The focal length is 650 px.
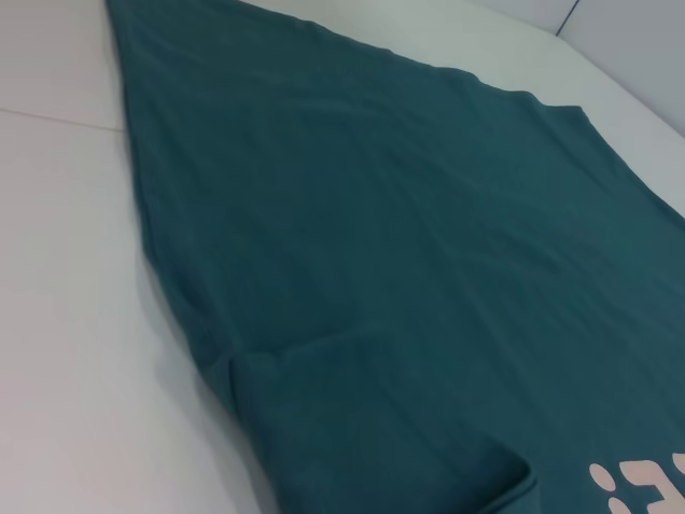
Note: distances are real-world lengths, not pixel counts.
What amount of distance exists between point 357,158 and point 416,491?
24.9 cm

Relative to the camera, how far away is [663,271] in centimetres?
51.4

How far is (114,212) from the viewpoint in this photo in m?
0.291

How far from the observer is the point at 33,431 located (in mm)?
197

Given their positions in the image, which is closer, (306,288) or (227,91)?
(306,288)

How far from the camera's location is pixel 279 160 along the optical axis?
0.387 m

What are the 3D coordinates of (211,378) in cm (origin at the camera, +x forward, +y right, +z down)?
(23.7, -4.7, 4.4)

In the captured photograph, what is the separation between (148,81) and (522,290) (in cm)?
25.3

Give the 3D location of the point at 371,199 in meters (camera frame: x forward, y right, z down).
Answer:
(0.398, 0.017, -0.035)

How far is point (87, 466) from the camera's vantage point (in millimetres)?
196

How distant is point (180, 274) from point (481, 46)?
67.5 centimetres

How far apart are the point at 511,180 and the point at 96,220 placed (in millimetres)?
342

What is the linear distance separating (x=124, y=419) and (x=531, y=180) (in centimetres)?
41.6

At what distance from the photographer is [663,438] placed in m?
0.334

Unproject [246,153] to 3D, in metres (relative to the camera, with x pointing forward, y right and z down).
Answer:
(0.375, -0.055, -0.059)

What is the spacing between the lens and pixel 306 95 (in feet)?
1.566

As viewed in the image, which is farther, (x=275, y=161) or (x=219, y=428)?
(x=275, y=161)

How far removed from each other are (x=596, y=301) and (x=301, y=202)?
20.2 cm

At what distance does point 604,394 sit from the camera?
0.341 metres

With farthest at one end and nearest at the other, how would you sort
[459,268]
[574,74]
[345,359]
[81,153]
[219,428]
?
[574,74] > [459,268] > [81,153] > [345,359] > [219,428]

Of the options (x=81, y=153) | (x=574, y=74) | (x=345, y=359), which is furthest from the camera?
(x=574, y=74)

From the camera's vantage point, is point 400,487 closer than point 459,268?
Yes

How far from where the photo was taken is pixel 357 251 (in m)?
0.346
